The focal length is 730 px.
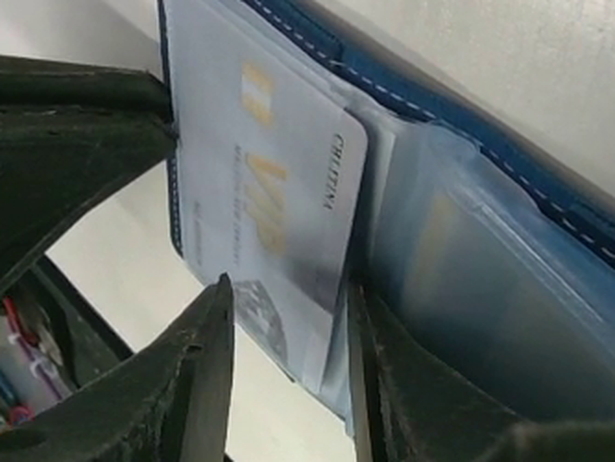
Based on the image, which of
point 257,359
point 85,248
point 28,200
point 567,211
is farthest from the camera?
point 85,248

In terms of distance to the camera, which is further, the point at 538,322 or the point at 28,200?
the point at 28,200

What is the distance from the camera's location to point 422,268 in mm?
123

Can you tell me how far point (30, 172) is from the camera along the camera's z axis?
0.160m

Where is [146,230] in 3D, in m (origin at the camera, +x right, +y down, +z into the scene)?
(-0.053, 0.000, 0.241)

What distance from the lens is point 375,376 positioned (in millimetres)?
103

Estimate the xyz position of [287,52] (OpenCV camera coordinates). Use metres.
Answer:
(-0.003, -0.031, 0.124)

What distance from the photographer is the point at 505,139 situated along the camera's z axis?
0.337ft

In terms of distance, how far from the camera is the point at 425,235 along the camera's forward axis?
11.8cm

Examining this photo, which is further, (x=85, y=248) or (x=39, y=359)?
(x=39, y=359)

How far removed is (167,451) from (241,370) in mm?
150

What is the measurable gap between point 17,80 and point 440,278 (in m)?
0.104

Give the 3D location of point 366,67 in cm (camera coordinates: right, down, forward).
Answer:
(0.9, -2.6, 11.4)

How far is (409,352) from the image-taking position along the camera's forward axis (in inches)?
4.12

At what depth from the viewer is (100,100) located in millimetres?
168

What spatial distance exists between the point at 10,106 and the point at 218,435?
9.1 cm

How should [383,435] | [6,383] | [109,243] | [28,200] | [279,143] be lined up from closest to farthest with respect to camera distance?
1. [383,435]
2. [279,143]
3. [28,200]
4. [109,243]
5. [6,383]

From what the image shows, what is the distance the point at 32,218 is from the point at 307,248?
70 mm

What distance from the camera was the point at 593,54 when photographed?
8.7cm

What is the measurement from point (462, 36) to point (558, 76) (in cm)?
1.6

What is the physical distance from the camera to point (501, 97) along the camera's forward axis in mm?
101

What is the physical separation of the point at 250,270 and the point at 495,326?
74 millimetres

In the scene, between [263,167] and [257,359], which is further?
[257,359]
